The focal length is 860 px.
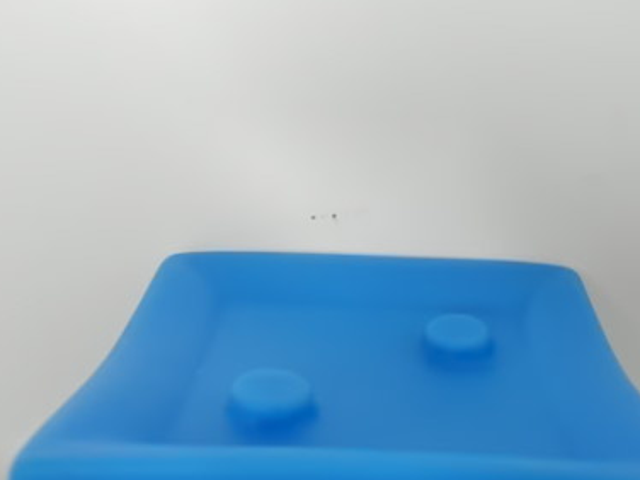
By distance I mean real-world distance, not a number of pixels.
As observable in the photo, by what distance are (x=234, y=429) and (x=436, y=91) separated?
4.9cm

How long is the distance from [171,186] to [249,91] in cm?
1.5

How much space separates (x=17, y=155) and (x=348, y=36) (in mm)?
43

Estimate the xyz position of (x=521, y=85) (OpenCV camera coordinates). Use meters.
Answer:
(0.024, -0.018, 0.102)

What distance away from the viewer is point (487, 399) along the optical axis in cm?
7.9

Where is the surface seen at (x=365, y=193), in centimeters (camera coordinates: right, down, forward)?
(0.6, -0.6, 10.7)

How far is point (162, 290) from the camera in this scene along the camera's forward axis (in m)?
0.098

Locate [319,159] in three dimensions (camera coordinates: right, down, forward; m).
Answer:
(0.000, -0.010, 0.106)

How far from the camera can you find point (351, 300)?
0.321ft

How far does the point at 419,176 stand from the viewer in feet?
0.347

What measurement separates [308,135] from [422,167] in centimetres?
1.5

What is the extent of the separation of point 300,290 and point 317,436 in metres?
0.028

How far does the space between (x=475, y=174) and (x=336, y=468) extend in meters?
0.050

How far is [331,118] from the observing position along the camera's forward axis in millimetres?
104

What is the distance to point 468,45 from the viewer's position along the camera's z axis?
10.1 centimetres

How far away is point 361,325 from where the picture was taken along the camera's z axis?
9.3 centimetres

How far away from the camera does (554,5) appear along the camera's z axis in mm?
99

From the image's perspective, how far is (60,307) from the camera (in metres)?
0.114
